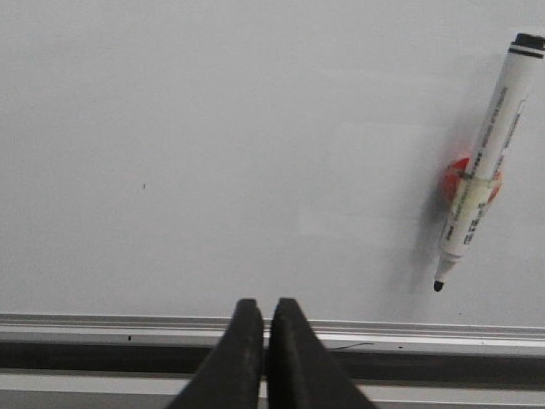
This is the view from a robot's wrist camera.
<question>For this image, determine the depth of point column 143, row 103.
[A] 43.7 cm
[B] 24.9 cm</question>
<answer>B</answer>
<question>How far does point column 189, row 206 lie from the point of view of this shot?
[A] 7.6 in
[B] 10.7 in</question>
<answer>B</answer>
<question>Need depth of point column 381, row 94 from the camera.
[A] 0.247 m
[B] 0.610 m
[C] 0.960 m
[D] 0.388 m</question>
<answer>A</answer>
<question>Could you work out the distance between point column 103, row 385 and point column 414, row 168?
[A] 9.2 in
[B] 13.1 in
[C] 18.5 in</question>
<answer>A</answer>
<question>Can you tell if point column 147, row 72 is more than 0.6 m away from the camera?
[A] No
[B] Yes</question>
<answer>A</answer>
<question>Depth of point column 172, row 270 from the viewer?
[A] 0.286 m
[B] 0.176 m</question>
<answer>A</answer>
